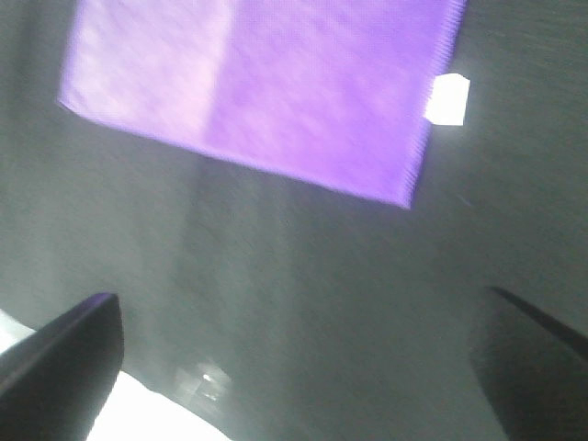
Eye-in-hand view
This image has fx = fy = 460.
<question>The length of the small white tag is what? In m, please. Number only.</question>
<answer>0.027</answer>
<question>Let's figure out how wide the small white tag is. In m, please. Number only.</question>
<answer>0.019</answer>
